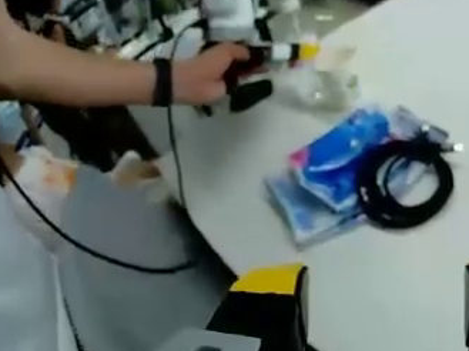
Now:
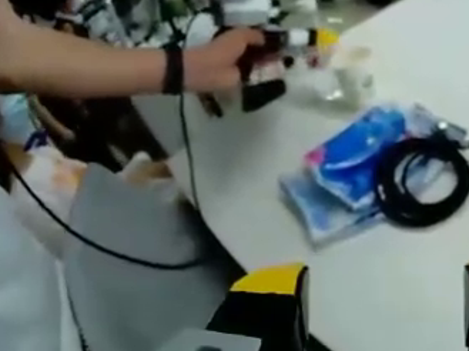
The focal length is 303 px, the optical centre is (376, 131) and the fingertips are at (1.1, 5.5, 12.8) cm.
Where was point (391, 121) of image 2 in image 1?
[374, 124]
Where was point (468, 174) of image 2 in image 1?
[449, 177]
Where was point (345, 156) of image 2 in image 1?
[328, 158]
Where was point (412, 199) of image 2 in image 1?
[394, 201]
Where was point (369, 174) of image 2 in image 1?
[352, 177]
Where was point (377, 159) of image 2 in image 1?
[359, 161]
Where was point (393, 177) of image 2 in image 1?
[376, 179]
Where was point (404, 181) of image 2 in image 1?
[385, 184]
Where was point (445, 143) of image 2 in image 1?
[427, 146]
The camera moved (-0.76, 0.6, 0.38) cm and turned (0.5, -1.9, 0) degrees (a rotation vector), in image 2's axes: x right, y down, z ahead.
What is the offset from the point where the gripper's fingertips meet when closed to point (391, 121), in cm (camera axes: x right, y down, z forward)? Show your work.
Same point in image 1: (374, 124)
Lens distortion: small
Without the rotation = (374, 124) rotated by (-0.5, 1.9, 0) degrees = (384, 127)
Disparity in x = 384 - 391 = -7 px, too small to triangulate
Estimated depth ≈ 35.4 cm
Right of the camera = (x - centre x) · depth / focal length = (391 - 376) · 35.4 / 303 = 1.8 cm
Down from the camera = (y - centre y) · depth / focal length = (121 - 131) · 35.4 / 303 = -1.2 cm
From the fingertips = (right, down, depth) - fingertips = (1.8, -1.2, 35.4) - (1.1, 5.5, 12.8) = (0.7, -6.7, 22.6) cm
Is that point where the fingertips would close? no
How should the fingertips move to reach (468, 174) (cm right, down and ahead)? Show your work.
Same point in image 1: (449, 177)
Lens distortion: small
Without the rotation = (449, 177) rotated by (-0.5, 1.9, 0) degrees = (460, 180)
Disparity in x = 460 - 468 = -8 px, too small to triangulate
Estimated depth ≈ 30.2 cm
Right of the camera ≈ 9.5 cm
Down from the camera ≈ 4.5 cm
From the fingertips = (right, down, depth) - fingertips = (9.5, 4.5, 30.2) - (1.1, 5.5, 12.8) = (8.4, -1.0, 17.4) cm
Is that point where the fingertips would close? no
